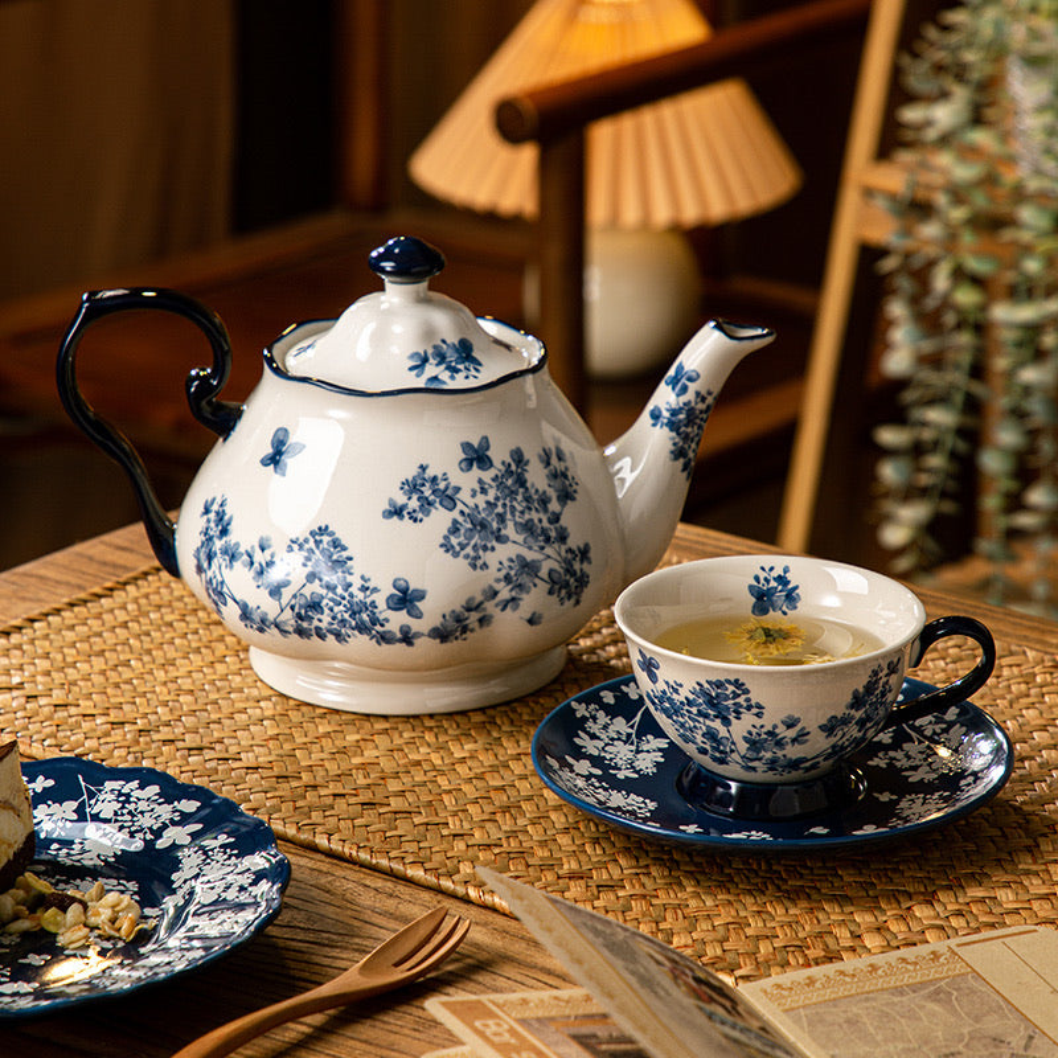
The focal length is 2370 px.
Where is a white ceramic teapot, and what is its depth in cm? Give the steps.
Pixel: (413, 492)
Endpoints: (132, 482), (683, 497)
Size in pixels = √((683 − 132)² + (497 − 482)²) = 551 px
Actual size ≈ 18.5 cm
Depth = focal length × actual size / size in pixels = 2370 × 18.5 / 551 = 79.6 cm
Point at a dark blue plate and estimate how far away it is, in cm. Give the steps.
Pixel: (652, 775)
Endpoints: (533, 763), (1001, 783)
Size in pixels = √((1001 − 533)² + (783 − 763)²) = 468 px
Actual size ≈ 14.9 cm
Depth = focal length × actual size / size in pixels = 2370 × 14.9 / 468 = 75.5 cm
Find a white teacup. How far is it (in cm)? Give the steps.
Pixel: (767, 692)
Endpoints: (632, 660), (992, 665)
Size in pixels = √((992 − 632)² + (665 − 660)²) = 360 px
Actual size ≈ 11.0 cm
Depth = focal length × actual size / size in pixels = 2370 × 11.0 / 360 = 72.4 cm
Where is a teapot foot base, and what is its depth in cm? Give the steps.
Pixel: (406, 684)
Endpoints: (266, 681), (557, 673)
Size in pixels = √((557 − 266)² + (681 − 673)²) = 291 px
Actual size ≈ 10.1 cm
Depth = focal length × actual size / size in pixels = 2370 × 10.1 / 291 = 82.3 cm
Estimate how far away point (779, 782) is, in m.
0.730
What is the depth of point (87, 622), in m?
0.893
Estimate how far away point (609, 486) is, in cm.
82.5
